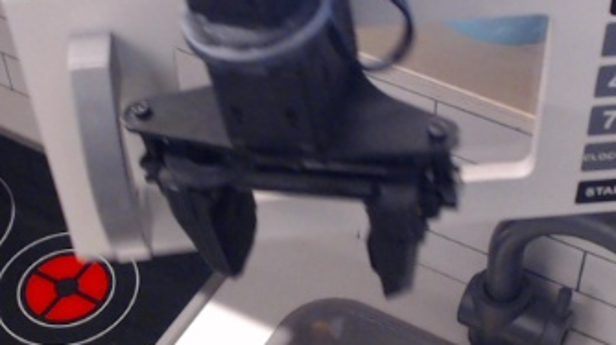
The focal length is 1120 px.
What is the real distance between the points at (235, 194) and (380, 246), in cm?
5.9
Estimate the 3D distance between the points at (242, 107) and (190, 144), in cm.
3.8
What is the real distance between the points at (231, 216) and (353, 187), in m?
0.053
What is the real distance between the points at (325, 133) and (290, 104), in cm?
2.1
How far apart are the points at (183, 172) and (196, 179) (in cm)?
0.5
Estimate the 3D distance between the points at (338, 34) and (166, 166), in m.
0.068
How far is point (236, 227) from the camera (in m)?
0.374
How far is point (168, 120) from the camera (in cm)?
33.7
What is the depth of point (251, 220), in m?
0.387
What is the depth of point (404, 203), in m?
0.321
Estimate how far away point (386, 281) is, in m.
0.352
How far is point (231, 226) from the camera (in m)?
0.369
